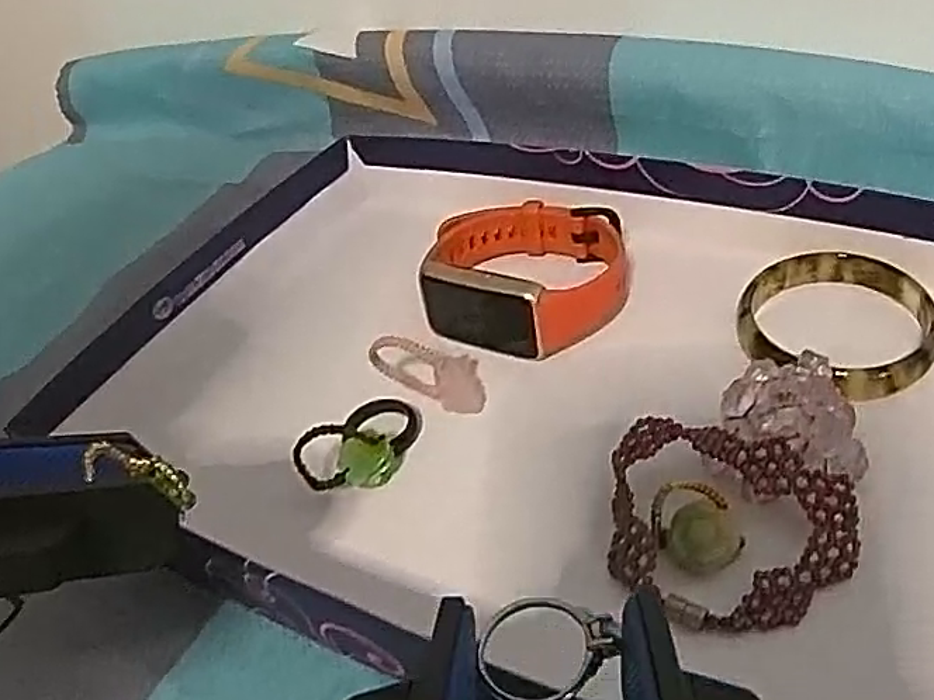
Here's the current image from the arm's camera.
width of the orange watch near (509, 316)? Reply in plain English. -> Around 0.063m across.
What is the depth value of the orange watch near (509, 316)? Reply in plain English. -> Estimated at 0.249m.
